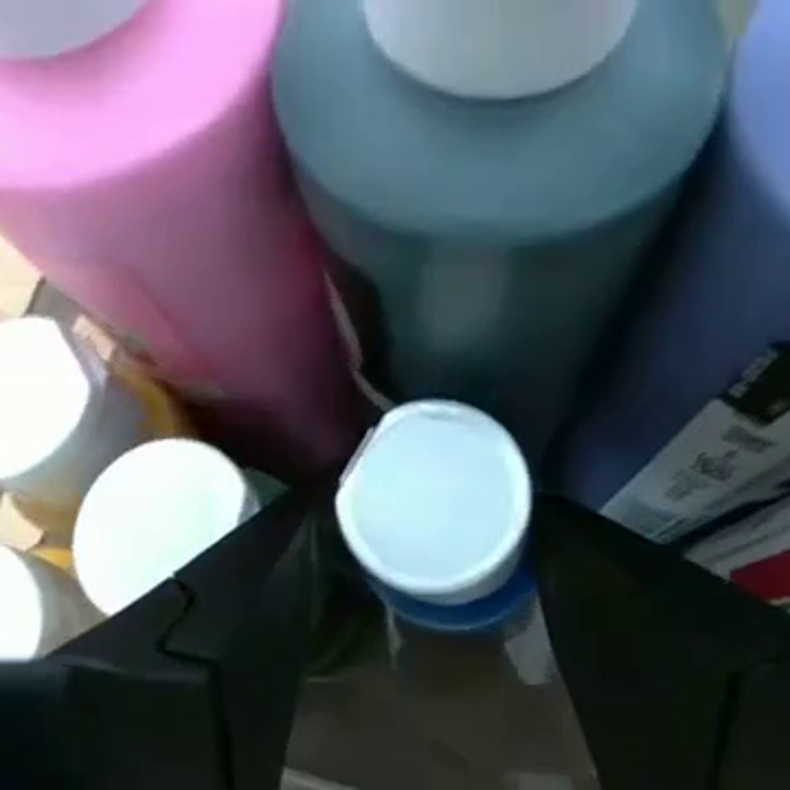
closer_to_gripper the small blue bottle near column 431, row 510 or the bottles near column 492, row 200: the small blue bottle
